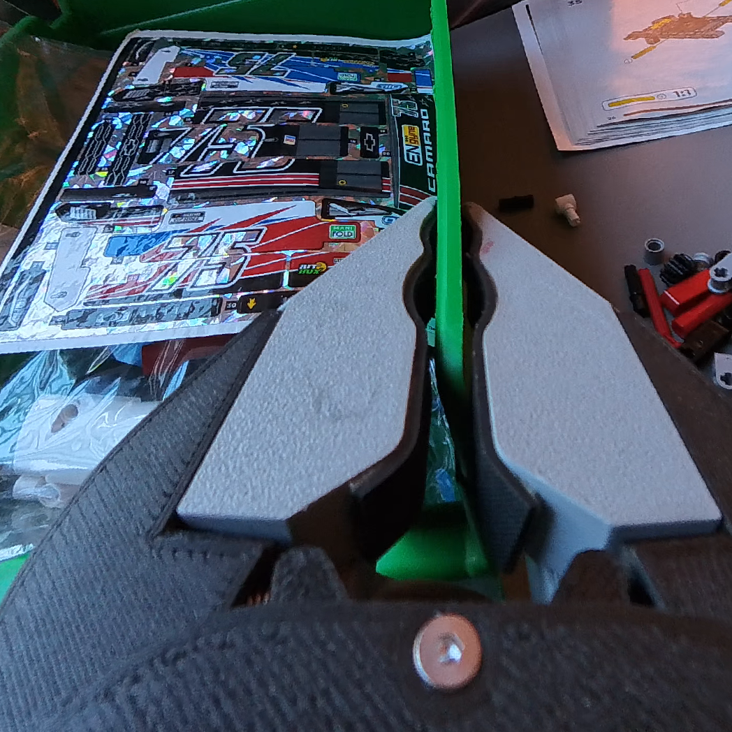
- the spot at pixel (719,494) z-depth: 65 millimeters
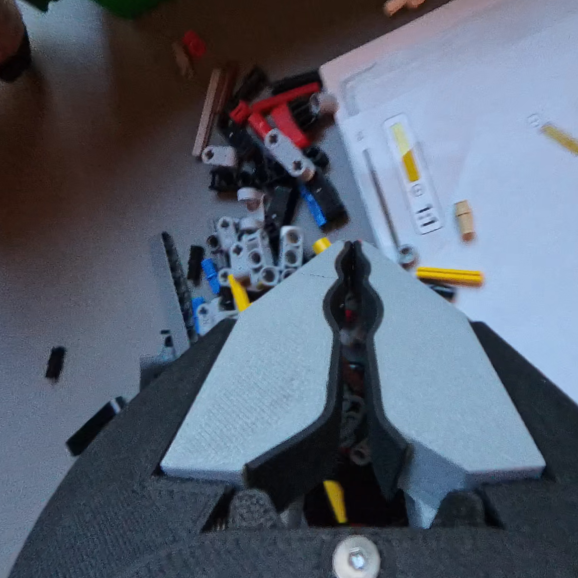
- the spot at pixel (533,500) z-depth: 55 millimeters
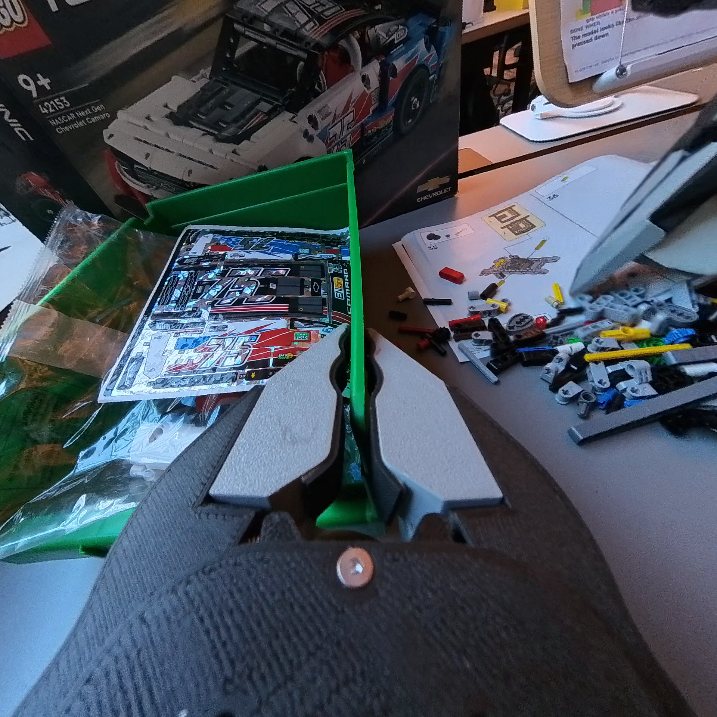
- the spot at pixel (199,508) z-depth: 62 millimeters
